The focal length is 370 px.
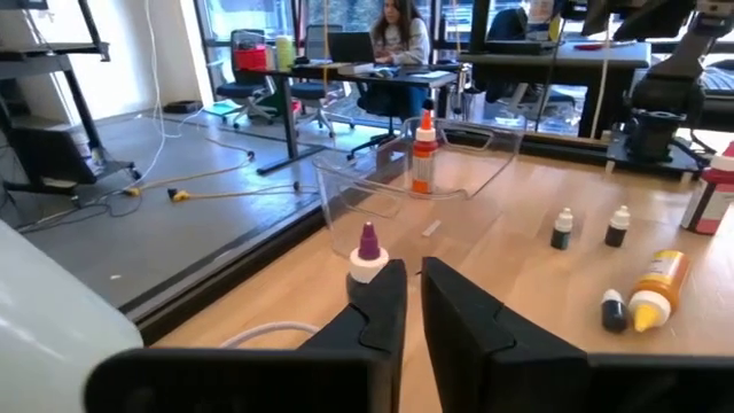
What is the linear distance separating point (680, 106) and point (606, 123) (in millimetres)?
326

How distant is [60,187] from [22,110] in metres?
1.482

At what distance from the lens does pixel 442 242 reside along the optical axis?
0.374 meters

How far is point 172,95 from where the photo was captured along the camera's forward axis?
4.462 metres

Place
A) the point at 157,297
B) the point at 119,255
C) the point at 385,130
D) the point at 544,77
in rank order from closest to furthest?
the point at 157,297, the point at 544,77, the point at 119,255, the point at 385,130

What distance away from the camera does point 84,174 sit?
2.395m

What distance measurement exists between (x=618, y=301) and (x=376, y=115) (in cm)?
249.8

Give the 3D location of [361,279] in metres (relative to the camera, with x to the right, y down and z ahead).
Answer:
(-0.006, 0.045, 0.244)

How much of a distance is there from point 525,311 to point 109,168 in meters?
3.090

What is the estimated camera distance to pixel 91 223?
223.5 cm

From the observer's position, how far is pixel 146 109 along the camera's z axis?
4371 mm

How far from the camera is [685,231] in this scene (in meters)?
0.462

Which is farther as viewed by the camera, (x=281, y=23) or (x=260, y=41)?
(x=281, y=23)

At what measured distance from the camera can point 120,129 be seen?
3972 millimetres

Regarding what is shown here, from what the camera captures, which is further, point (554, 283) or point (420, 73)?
point (420, 73)

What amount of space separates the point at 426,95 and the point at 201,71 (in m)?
3.096

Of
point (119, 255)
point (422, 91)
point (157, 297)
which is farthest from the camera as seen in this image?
point (422, 91)

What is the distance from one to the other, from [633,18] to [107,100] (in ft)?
16.010

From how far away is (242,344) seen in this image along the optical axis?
0.308 meters

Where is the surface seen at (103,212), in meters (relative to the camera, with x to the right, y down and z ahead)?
(-1.696, 0.017, 2.339)

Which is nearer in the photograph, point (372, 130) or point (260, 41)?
point (260, 41)

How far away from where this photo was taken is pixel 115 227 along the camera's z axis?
217.2cm

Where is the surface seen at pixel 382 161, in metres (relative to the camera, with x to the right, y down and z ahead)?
(0.018, -0.074, 0.567)
